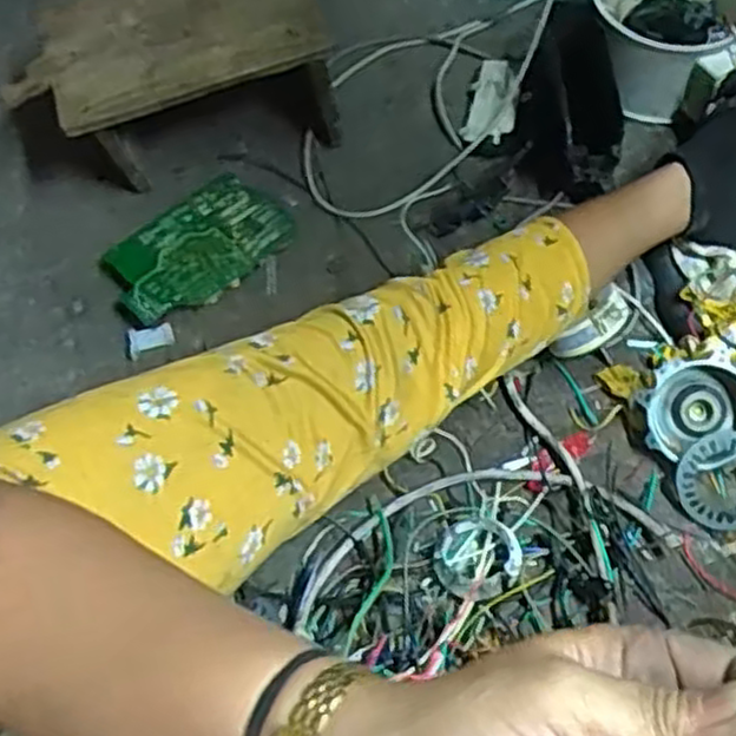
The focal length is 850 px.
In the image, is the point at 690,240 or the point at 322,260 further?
the point at 322,260

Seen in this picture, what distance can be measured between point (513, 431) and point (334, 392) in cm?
30.4

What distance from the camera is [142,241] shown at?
957 mm

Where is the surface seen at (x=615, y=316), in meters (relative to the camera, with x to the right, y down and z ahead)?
(0.243, -0.051, 0.812)

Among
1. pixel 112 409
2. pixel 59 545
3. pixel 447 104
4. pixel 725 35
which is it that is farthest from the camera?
pixel 447 104

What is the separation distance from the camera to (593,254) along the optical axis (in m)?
0.807

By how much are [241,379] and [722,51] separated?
0.670 m

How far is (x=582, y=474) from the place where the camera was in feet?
2.724

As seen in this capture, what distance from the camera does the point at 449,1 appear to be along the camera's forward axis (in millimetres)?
1108

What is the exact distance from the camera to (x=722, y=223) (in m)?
0.828

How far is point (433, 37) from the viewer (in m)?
1.095

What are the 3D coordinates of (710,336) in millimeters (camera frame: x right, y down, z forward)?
(339, -31, 808)

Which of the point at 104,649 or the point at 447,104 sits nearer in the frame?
the point at 104,649

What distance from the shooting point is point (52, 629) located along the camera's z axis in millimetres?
316

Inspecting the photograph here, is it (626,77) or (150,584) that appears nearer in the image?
(150,584)

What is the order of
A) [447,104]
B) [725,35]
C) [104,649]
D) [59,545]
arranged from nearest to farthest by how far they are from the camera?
1. [104,649]
2. [59,545]
3. [725,35]
4. [447,104]

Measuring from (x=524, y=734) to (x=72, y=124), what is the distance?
31.86 inches

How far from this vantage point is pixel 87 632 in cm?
30.9

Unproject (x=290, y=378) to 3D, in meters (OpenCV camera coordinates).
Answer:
(-0.052, 0.006, 0.616)

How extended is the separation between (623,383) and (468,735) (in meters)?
0.676

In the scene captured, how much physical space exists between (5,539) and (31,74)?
69.0 cm

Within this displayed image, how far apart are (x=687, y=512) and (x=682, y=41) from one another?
1.681 feet

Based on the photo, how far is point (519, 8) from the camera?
109.0cm
